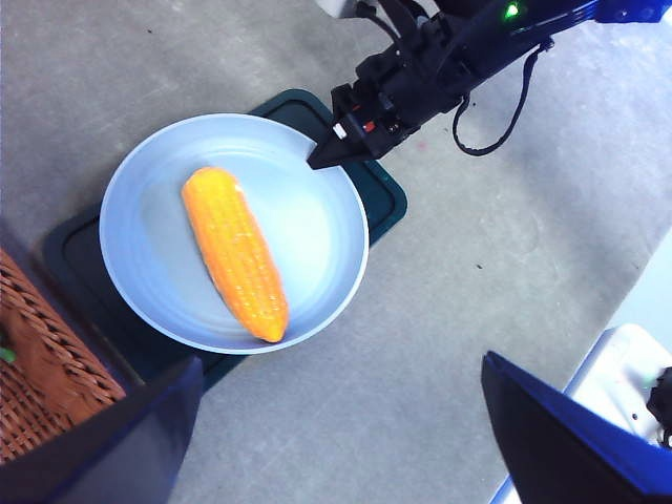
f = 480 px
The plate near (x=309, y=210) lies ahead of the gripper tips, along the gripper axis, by 299 mm.
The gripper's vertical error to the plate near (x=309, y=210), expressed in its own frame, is 41 mm down.
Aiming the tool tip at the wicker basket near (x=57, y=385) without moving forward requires 179 mm left and 111 mm down.
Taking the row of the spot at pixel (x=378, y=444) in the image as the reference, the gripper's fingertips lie above it.
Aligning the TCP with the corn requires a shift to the left.
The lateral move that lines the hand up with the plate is 31 mm left.
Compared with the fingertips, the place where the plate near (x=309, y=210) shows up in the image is higher.
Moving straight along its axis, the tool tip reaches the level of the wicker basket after 145 mm.
